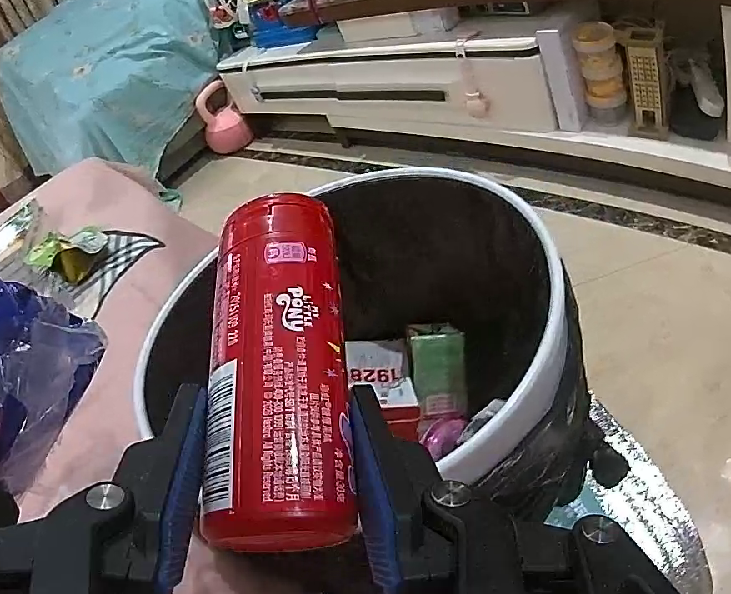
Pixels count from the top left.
So how far away from us is the black liner at (x=575, y=402) in this picture (millimeters)? -> 179 mm from the camera.
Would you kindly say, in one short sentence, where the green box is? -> The green box is inside the bin.
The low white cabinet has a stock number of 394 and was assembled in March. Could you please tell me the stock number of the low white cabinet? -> Stock number 394
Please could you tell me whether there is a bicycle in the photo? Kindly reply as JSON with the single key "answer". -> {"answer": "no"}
Give me the difference in range between the TV stand at (x=512, y=78) and the surface at (x=241, y=214), the first being farther. Report lengths in millimeters. -> About 801 mm further away.
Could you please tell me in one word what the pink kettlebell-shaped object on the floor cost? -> Unknown
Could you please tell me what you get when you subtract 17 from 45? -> It is 28
